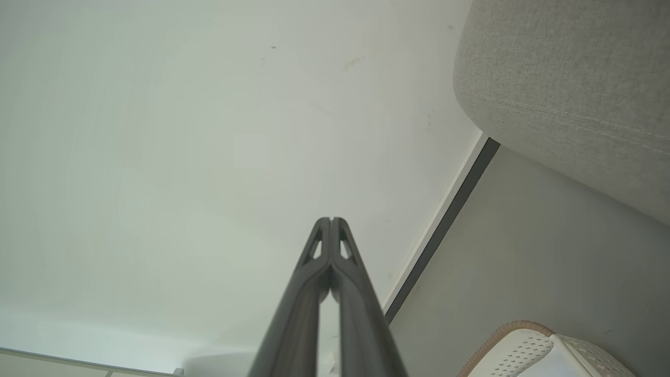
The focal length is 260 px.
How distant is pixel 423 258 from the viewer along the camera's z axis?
818 millimetres

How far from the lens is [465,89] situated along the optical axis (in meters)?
0.321

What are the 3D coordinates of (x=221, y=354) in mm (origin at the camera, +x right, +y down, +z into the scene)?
(-446, 582, 1003)

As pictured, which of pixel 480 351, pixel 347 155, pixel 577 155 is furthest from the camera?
pixel 347 155

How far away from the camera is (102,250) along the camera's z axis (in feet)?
2.335

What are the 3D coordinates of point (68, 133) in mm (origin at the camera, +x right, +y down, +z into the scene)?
(-596, -166, 552)

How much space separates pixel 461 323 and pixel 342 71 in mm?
676

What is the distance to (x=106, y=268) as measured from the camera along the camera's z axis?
0.746 meters

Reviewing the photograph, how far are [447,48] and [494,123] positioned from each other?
1.134 feet

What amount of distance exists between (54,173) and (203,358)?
818mm

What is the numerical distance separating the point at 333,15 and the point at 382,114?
0.219 m

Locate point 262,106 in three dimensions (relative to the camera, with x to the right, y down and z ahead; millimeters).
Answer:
(-157, -224, 565)

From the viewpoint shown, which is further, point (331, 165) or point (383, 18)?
point (331, 165)

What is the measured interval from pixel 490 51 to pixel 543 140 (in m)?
0.111

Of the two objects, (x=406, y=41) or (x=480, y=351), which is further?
(x=406, y=41)

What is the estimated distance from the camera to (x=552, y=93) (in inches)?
7.74

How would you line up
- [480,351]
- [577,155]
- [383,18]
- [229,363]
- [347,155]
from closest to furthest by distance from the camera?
[577,155] → [480,351] → [383,18] → [347,155] → [229,363]

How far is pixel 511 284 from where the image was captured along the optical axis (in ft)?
1.785

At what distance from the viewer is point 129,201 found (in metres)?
0.648

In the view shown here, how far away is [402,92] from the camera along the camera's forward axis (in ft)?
1.878

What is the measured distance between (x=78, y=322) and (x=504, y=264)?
52.27 inches

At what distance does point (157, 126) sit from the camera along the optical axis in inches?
22.29

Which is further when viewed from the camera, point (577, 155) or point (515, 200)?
point (515, 200)
